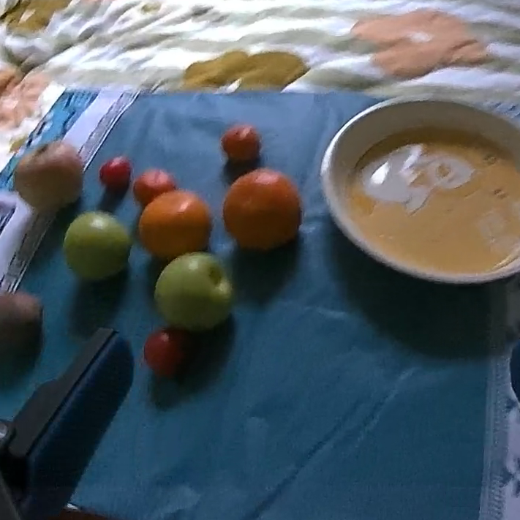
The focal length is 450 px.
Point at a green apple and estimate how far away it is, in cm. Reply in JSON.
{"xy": [193, 287], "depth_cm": 28.2}
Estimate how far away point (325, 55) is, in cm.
86.5
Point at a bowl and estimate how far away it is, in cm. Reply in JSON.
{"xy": [388, 118], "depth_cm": 40.9}
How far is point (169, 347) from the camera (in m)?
0.274
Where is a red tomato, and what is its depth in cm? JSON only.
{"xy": [164, 349], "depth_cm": 27.3}
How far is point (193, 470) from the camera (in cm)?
23.7
